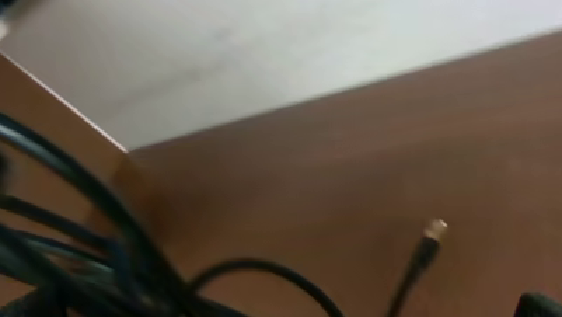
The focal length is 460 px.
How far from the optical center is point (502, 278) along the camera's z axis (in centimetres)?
40.1

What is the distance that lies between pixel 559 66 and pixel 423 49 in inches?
6.92

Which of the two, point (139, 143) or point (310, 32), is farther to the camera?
point (139, 143)

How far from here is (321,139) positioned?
27.10 inches

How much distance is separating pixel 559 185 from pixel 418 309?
0.177 metres

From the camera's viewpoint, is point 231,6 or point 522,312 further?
point 231,6

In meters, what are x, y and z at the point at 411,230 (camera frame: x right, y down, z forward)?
(0.141, 0.078, 0.490)

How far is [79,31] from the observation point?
2.723 feet

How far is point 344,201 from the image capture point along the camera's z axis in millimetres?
580

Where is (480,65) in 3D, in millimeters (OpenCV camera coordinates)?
(260, -122, 583)

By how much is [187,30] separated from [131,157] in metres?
0.461

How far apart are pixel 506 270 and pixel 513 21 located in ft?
1.044

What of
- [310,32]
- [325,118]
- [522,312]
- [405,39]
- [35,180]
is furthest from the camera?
[35,180]

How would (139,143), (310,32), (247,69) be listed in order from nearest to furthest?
(310,32)
(247,69)
(139,143)

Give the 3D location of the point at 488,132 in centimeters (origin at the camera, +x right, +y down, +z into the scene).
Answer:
(23.6, -3.0, 51.0)

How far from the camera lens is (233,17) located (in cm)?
68.7

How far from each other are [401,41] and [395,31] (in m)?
0.018

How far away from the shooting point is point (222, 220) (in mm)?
712

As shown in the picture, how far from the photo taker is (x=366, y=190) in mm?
568

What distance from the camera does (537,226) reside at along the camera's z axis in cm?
41.0

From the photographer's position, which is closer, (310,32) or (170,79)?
(310,32)

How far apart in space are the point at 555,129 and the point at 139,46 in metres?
0.662

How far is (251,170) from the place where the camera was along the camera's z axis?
751mm
